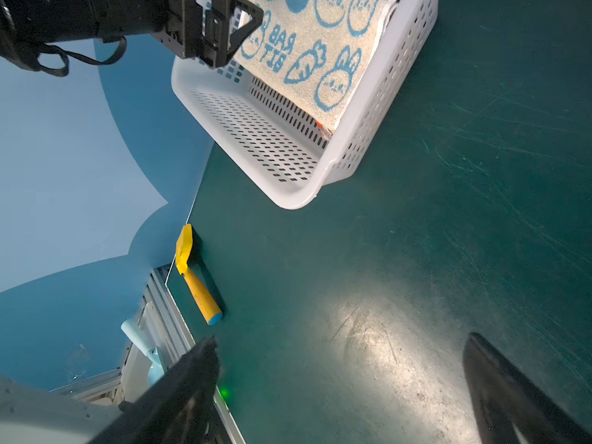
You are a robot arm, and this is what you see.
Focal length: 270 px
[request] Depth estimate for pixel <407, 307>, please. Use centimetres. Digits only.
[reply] 27.0
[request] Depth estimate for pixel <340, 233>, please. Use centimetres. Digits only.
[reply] 33.0
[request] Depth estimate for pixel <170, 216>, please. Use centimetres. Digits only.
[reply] 63.1
